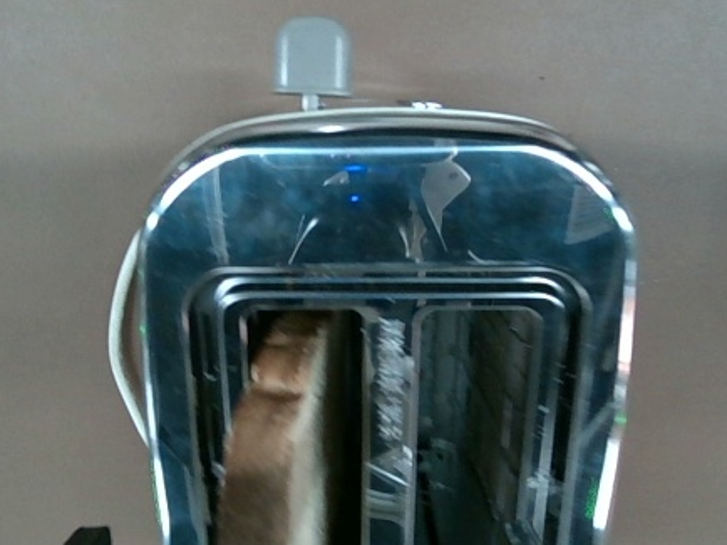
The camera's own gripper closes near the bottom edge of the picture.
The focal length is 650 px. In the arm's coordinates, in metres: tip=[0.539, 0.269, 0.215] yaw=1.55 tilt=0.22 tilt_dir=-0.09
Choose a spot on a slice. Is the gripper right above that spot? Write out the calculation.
Slice: at (273, 520)
Where the gripper would land: (314, 495)
Offset right in the image ≈ -0.009 m
Offset up in the image ≈ 0.004 m
Image right, in the arm's axes = (cos(yaw), sin(yaw)) = (cos(1.55), sin(1.55)) = (0.021, 1.000)
Image up, in the arm's axes = (-sin(yaw), cos(yaw)) = (-1.000, 0.021)
Move = offset right · image right + offset up · image up = -0.009 · (0.021, 1.000) + 0.004 · (-1.000, 0.021) = (-0.004, -0.009) m
New position = tip + move = (0.539, 0.269) + (-0.004, -0.009) = (0.535, 0.260) m
Distance to move = √((-0.004)² + (-0.009)²) = 0.010 m
Lined up (within 0.02 m)? 0.010 < 0.02, so yes
